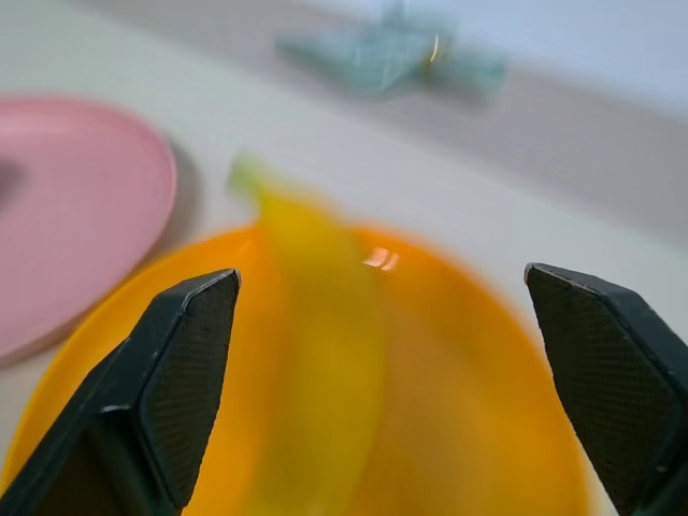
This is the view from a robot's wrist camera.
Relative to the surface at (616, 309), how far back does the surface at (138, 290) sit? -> Approximately 11.3 cm
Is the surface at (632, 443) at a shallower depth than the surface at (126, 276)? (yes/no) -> Yes
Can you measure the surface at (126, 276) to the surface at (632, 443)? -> Approximately 20.3 cm
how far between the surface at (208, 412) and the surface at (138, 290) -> Approximately 12.2 cm
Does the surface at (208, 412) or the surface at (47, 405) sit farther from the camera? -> The surface at (47, 405)
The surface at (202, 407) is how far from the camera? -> Approximately 7.7 cm
